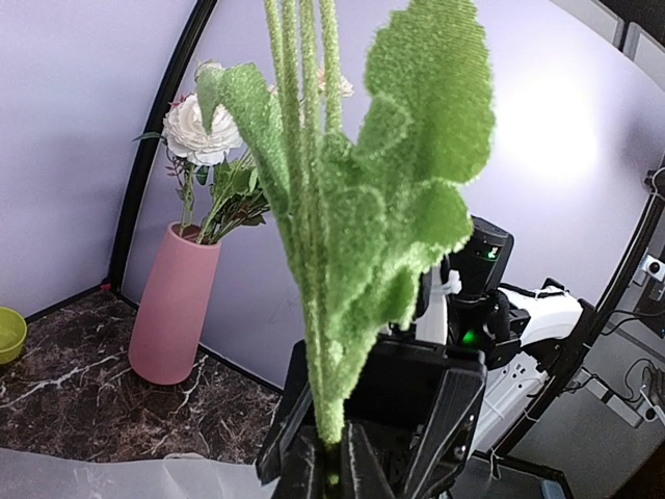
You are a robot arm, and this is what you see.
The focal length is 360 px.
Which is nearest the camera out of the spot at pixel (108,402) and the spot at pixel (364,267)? spot at pixel (364,267)
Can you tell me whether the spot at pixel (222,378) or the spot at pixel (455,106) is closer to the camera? spot at pixel (455,106)
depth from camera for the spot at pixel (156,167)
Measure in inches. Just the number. 28.0
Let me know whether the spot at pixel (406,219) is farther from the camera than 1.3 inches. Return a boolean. True
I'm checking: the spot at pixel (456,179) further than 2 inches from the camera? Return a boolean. True
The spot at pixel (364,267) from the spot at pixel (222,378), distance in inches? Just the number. 26.0
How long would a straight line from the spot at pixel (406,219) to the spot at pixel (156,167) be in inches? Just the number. 30.3
